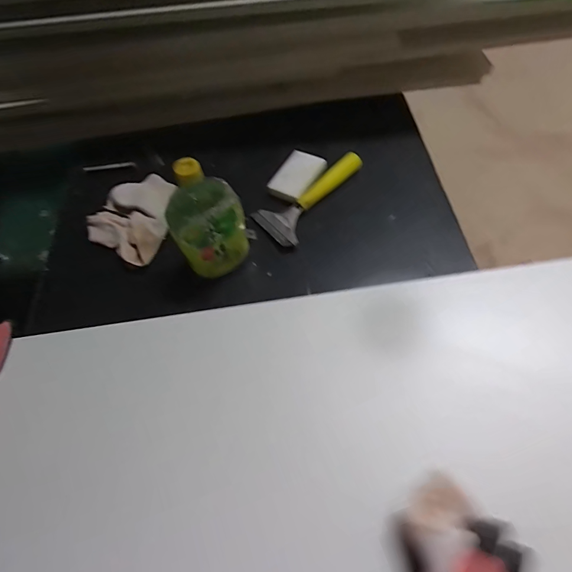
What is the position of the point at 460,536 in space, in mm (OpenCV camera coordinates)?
(159, 228, 350)

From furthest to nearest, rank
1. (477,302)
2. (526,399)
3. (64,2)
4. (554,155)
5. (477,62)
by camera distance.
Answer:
(554,155) > (477,62) > (64,2) > (477,302) > (526,399)

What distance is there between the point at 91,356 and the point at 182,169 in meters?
0.29

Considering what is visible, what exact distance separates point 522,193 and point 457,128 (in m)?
0.44

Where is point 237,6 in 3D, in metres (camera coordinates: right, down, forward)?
(-0.076, -0.440, 0.606)

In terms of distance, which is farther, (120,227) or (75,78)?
(75,78)

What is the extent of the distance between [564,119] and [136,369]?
206.1cm

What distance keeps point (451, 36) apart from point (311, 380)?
2.199 ft

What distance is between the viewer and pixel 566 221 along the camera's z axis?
154.6 cm

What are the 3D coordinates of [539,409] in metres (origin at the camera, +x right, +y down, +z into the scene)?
(0.285, 0.139, 0.433)

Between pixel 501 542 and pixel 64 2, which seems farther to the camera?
pixel 64 2

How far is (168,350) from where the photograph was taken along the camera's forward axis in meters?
0.54

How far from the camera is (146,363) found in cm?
53.1

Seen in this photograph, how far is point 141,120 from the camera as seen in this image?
768mm

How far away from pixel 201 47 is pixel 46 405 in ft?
2.00

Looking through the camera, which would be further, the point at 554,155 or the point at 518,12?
the point at 554,155

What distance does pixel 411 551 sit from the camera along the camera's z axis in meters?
0.36

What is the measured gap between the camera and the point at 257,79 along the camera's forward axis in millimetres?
726

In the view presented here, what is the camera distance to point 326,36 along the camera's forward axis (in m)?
0.67

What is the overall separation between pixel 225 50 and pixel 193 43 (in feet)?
0.17

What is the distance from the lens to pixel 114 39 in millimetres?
643

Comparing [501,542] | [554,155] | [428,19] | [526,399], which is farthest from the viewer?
[554,155]

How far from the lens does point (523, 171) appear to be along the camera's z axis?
5.523ft
